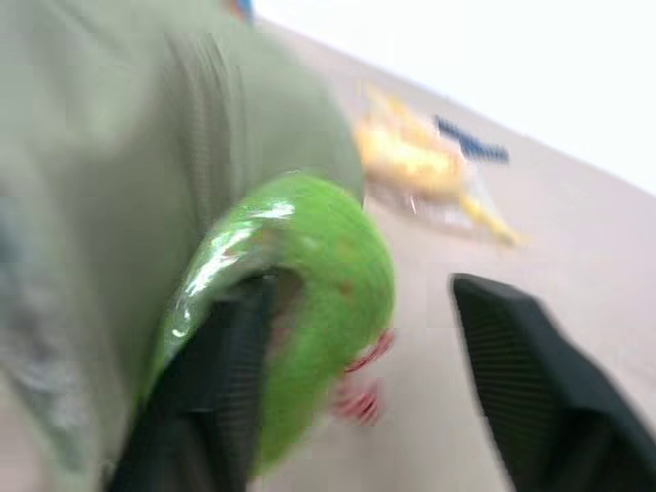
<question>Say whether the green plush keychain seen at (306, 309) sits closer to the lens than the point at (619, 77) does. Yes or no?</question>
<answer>Yes.</answer>
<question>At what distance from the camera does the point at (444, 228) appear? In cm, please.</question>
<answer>33.7</answer>
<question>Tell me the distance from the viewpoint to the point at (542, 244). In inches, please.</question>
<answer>14.0</answer>
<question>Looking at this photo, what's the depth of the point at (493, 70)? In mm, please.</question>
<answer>562</answer>
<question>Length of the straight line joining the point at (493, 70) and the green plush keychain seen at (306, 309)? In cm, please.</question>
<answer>58.5</answer>
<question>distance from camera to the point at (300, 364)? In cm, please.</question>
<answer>9.7</answer>
